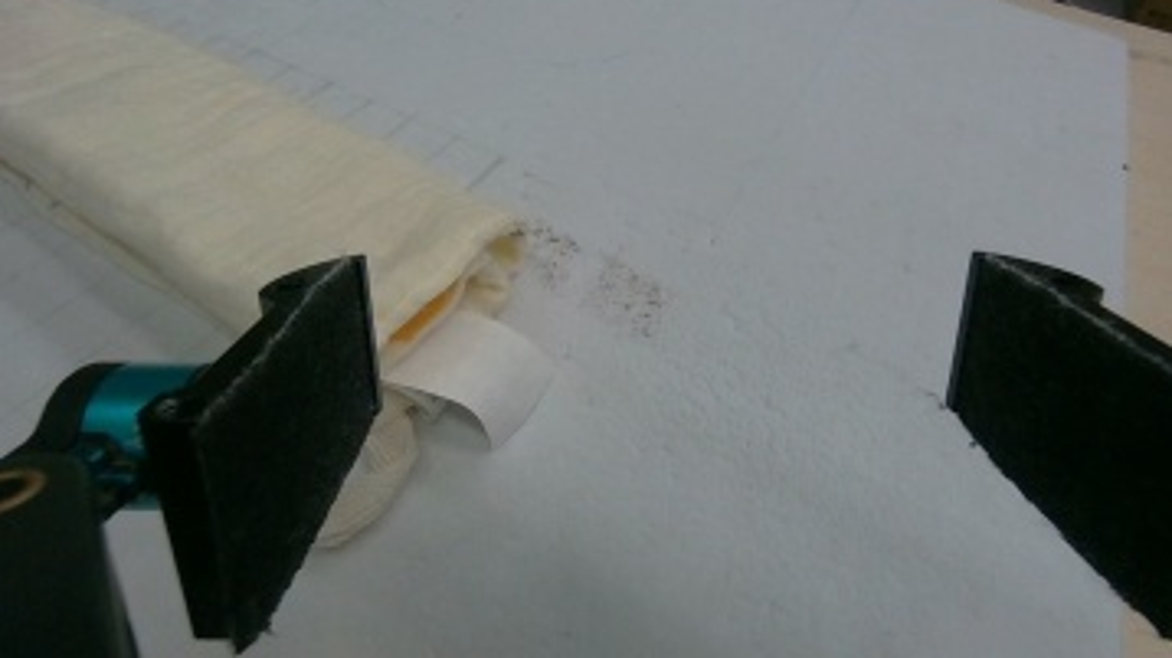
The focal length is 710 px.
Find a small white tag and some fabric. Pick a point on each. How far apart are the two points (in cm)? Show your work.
Small white tag: at (476, 365), depth ≈ 17.4 cm
Fabric: at (188, 165), depth ≈ 19.9 cm
Difference in the image plane ≈ 10.0 cm
Depth difference = 19.9 - 17.4 = 2.5 cm
Total distance = √(difference in the image plane² + depth difference²) = √(10.0² + 2.5²) = 10.3 cm
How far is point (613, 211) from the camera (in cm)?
23.2
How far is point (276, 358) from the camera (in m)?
0.07
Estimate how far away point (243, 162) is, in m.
0.20
